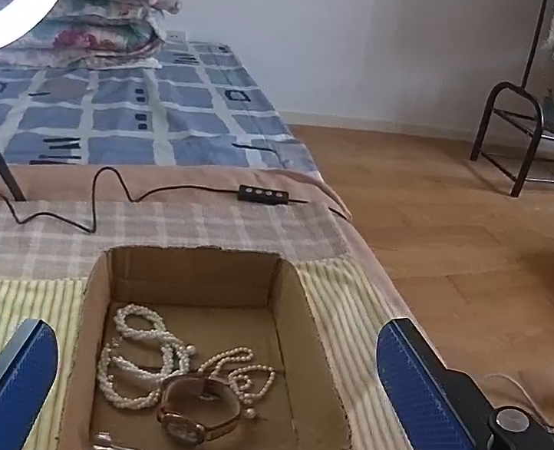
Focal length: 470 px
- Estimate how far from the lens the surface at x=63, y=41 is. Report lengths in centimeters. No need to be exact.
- Approximately 104 cm.
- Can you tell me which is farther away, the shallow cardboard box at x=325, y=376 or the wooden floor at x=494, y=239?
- The wooden floor is the more distant one.
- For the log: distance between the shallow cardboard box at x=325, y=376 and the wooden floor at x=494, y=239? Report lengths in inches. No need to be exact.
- Estimated: 48 in.
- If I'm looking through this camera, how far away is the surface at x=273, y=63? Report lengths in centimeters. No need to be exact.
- It's roughly 171 cm from the lens.
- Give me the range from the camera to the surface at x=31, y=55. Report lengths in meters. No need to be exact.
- Maybe 1.03 m.
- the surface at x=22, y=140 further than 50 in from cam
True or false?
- false
